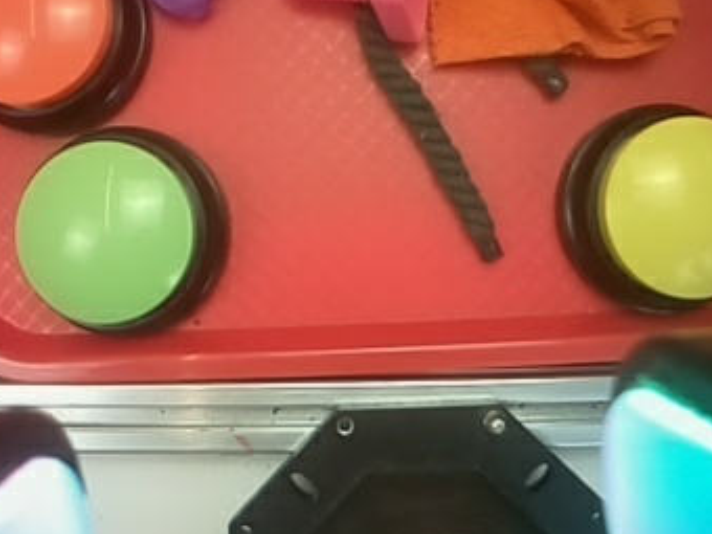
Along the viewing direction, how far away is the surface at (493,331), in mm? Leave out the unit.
297
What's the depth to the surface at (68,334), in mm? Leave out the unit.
303
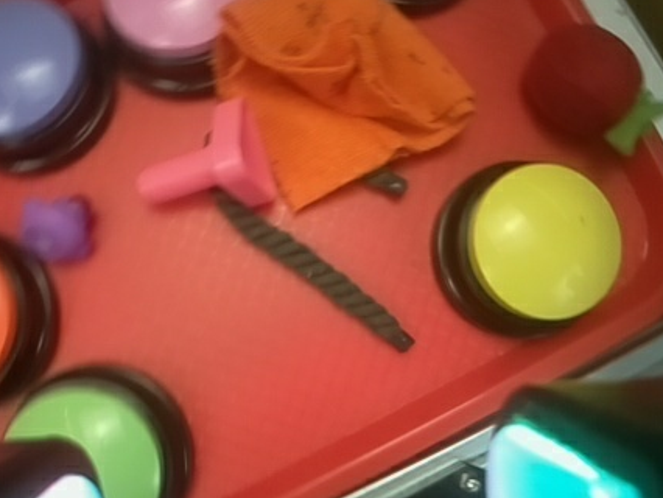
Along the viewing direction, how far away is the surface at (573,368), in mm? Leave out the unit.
253
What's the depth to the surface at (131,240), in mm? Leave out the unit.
251
